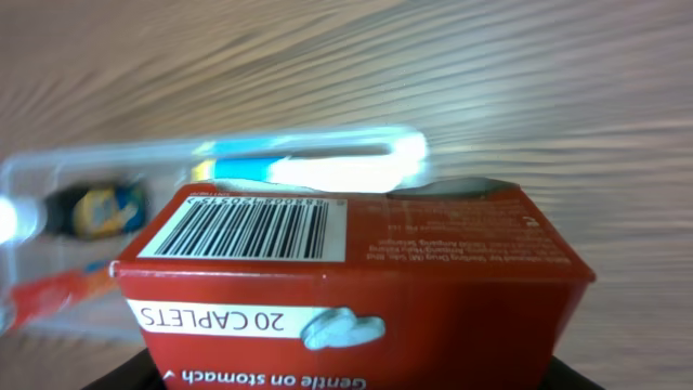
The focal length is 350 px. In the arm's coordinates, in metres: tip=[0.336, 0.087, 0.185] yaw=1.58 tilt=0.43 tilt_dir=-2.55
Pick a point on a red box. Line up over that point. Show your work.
Red box: pixel (309, 290)
Going straight down, the gripper lands at: (404, 220)
Error right in the picture ≈ 0.005 m (as if seen from straight overhead; perspective puts the point's pixel left of the landing spot)
Error up in the picture ≈ 0.024 m (as if seen from straight overhead; perspective puts the point's pixel below the landing spot)
Picture right, in the arm's axes = (cos(yaw), sin(yaw)) = (cos(1.58), sin(1.58)) = (-0.009, 1.000)
Picture up, in the arm's axes = (-sin(yaw), cos(yaw)) = (-1.000, -0.009)
Move = error right × picture right + error up × picture up = 0.005 × (-0.009, 1.000) + 0.024 × (-1.000, -0.009) = (-0.024, 0.005) m
New position = tip + move = (0.336, 0.087) + (-0.024, 0.005) = (0.312, 0.092) m
Distance to move = √((-0.024)² + 0.005²) = 0.025 m
Already lined up (within 0.02 m)? 0.025 ≥ 0.02, so no
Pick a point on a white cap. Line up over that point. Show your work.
White cap: pixel (23, 210)
Going straight down, the gripper lands at: (404, 220)
Error right in the picture ≈ -0.262 m
Error up in the picture ≈ 0.010 m
Picture right, in the arm's axes = (cos(yaw), sin(yaw)) = (cos(1.58), sin(1.58)) = (-0.009, 1.000)
Picture up, in the arm's axes = (-sin(yaw), cos(yaw)) = (-1.000, -0.009)
Move = error right × picture right + error up × picture up = -0.262 × (-0.009, 1.000) + 0.010 × (-1.000, -0.009) = (-0.008, -0.262) m
New position = tip + move = (0.336, 0.087) + (-0.008, -0.262) = (0.328, -0.175) m
Distance to move = √((-0.008)² + (-0.262)²) = 0.262 m
Already lined up (within 0.02 m)? 0.262 ≥ 0.02, so no
